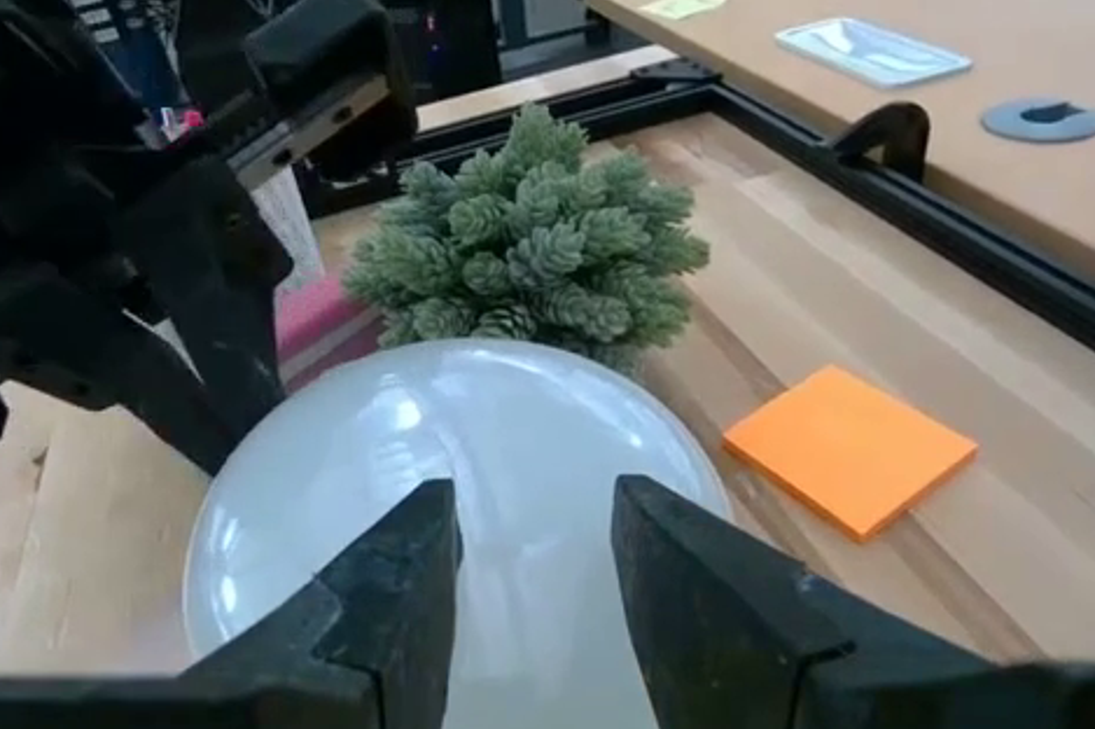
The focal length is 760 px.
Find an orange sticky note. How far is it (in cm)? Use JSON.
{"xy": [834, 440], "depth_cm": 33.9}
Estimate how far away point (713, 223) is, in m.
0.503
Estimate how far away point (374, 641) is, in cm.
6.2
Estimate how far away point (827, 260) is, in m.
0.451
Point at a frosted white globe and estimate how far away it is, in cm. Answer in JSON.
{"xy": [507, 417], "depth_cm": 14.9}
